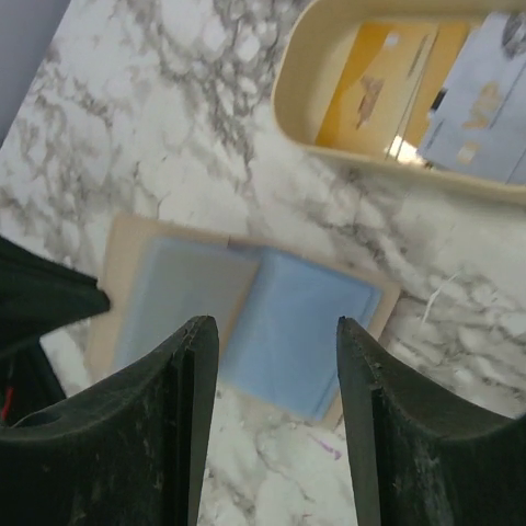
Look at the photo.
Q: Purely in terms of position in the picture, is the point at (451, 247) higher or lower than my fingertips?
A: higher
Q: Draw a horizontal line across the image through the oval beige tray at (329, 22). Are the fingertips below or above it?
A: below
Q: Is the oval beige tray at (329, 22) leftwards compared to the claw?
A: no
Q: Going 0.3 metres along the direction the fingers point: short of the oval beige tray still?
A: no
